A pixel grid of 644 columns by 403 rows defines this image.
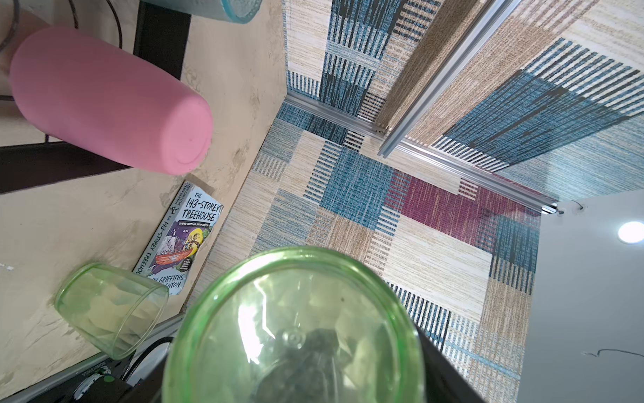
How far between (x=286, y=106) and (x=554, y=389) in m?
1.05

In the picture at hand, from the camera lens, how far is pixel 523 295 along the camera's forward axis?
76.0 cm

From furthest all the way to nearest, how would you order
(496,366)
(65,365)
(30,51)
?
1. (496,366)
2. (65,365)
3. (30,51)

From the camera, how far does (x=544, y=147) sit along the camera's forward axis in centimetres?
62.3

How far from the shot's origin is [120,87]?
13.6 cm

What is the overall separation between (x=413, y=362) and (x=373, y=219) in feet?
2.33

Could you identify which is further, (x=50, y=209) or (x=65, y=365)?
(x=65, y=365)

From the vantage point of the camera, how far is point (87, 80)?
13.3 centimetres

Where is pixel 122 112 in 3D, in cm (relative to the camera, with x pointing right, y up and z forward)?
(-12.4, 5.2, 13.6)

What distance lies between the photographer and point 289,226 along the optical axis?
73.7 cm

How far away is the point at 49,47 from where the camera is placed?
0.13 metres

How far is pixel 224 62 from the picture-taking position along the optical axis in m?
0.38

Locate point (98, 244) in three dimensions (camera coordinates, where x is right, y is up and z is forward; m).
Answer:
(-0.280, -0.051, 0.275)

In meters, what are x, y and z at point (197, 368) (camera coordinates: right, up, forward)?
(-0.035, -0.044, 0.065)

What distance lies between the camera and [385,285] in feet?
0.25

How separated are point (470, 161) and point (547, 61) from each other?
1.187 feet

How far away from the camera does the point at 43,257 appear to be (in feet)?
0.71

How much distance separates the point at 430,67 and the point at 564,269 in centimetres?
66.2

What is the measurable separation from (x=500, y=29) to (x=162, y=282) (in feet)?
2.42

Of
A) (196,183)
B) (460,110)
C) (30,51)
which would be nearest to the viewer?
(30,51)

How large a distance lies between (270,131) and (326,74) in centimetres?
25.3

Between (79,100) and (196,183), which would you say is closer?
(79,100)

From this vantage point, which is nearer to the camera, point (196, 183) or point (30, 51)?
point (30, 51)
